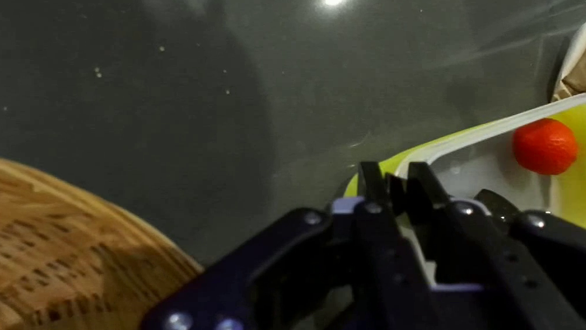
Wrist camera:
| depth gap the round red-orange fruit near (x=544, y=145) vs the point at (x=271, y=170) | 76 millimetres. |
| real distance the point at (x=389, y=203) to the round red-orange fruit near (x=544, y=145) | 243 millimetres. |
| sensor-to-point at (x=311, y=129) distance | 248 millimetres. |
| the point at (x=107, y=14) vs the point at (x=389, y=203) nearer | The point at (x=389, y=203). |
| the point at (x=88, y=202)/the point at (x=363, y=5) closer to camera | The point at (x=88, y=202). |
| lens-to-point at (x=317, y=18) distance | 252 millimetres. |
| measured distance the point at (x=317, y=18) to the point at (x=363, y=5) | 41 millimetres. |
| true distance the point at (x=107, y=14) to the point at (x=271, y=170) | 106 millimetres. |
